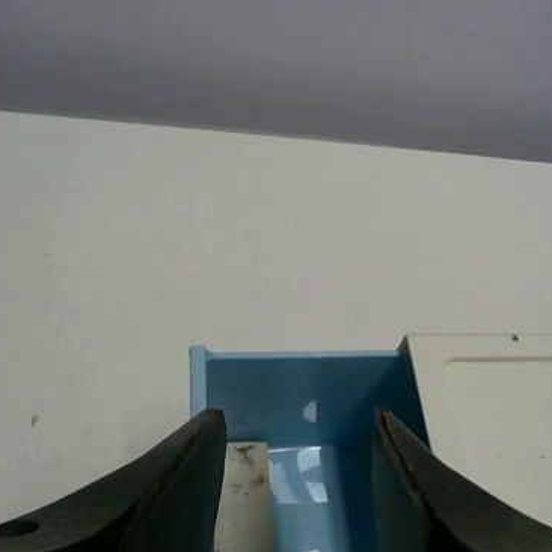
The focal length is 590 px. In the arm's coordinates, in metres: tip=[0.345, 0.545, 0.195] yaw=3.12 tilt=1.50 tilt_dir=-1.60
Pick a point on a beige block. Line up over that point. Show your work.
Beige block: at (242, 516)
Going straight down, the gripper lands at: (262, 525)
Gap right in the picture: about -0.008 m
Gap up in the picture: about 0.003 m
Picture right, in the arm's axes = (cos(yaw), sin(yaw)) = (cos(3.12), sin(3.12)) = (-1.000, 0.022)
Picture up, in the arm's axes = (-sin(yaw), cos(yaw)) = (-0.022, -1.000)
Move = gap right * picture right + gap up * picture up = -0.008 * (-1.000, 0.022) + 0.003 * (-0.022, -1.000) = (0.008, -0.003) m
Goal = tip + move = (0.345, 0.545) + (0.008, -0.003) = (0.353, 0.542) m
Length of the move = sqrt(0.008^2 + (-0.003)^2) = 0.009 m
Already lined up (within 0.02 m)? 0.009 < 0.02, so yes
